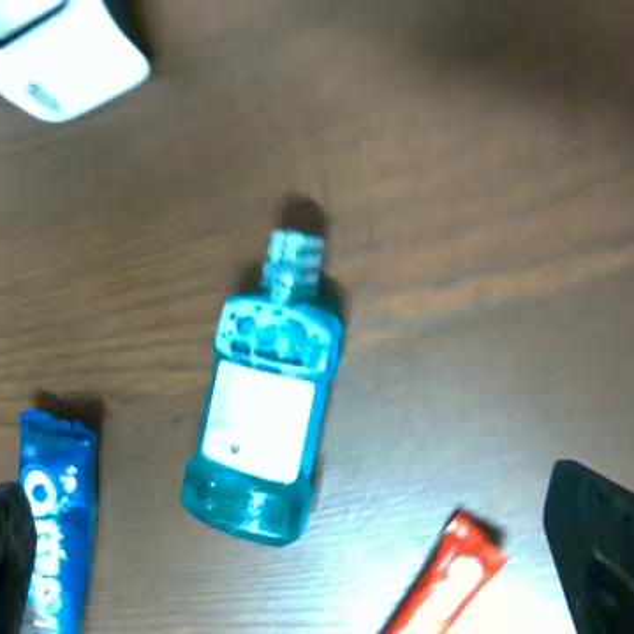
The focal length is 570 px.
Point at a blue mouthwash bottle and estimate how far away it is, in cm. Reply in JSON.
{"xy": [279, 333], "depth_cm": 31.3}
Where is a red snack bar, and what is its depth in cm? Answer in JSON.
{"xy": [467, 560], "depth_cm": 30.7}
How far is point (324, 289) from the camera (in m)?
0.343
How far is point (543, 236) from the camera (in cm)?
30.7
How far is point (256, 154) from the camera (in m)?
0.356
